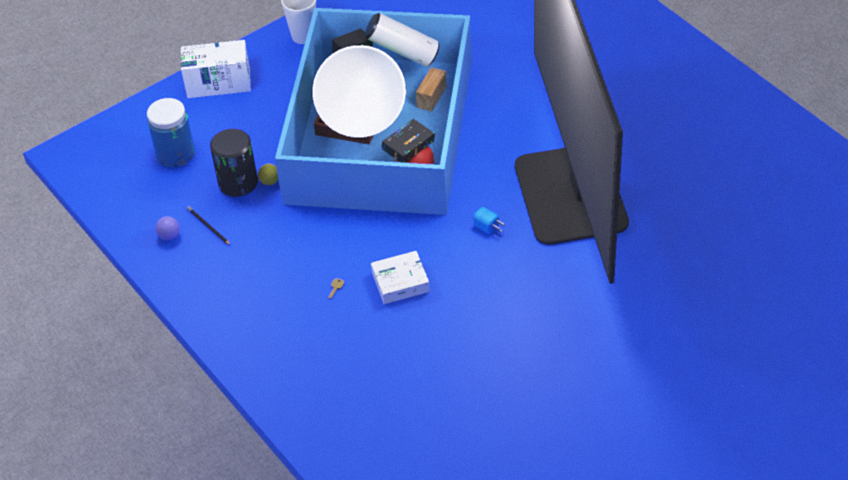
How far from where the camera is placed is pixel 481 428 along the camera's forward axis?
2650mm

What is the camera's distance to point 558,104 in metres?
2.915

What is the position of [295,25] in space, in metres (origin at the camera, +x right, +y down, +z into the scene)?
(-0.251, -0.420, 3.229)

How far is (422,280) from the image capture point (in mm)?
2822

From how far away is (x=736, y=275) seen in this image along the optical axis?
2.830 meters

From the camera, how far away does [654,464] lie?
8.495 ft

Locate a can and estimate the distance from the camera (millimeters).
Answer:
[234,162], 2937 millimeters

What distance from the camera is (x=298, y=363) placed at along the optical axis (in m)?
2.754

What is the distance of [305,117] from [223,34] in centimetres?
164.9

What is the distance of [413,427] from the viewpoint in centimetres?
265.8

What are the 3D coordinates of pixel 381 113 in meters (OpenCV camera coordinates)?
(-0.077, -0.231, 3.008)

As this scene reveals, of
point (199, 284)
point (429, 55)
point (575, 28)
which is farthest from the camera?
point (429, 55)

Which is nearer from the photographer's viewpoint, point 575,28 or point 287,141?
point 575,28

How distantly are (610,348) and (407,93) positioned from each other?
0.710 m

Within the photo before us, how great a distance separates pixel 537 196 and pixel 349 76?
410 mm

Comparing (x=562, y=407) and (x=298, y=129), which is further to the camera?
(x=298, y=129)

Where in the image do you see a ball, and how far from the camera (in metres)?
[268,174], 2.995 metres

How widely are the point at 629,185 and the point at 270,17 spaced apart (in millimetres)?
1986

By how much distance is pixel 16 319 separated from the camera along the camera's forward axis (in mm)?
4029
